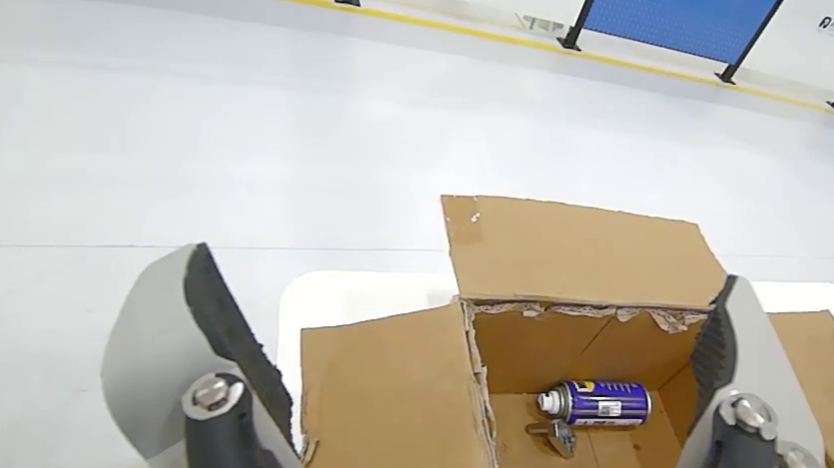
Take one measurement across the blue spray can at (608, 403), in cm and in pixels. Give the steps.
True span ≈ 12.3 cm
Opposite edges: (536, 403), (652, 404)
Span in pixels = √((652 - 536)² + (404 - 403)²) = 116 px
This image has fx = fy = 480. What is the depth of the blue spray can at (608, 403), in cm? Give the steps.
Distance from the camera = focal length · true span / span in pixels = 480 · 12.3 / 116 = 50.9 cm
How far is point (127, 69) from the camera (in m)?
1.722
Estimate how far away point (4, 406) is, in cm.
92.7
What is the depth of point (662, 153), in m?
2.644
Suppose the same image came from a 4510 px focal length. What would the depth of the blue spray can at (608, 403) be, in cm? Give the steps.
Distance from the camera = focal length · true span / span in pixels = 4510 · 12.3 / 116 = 478.2 cm
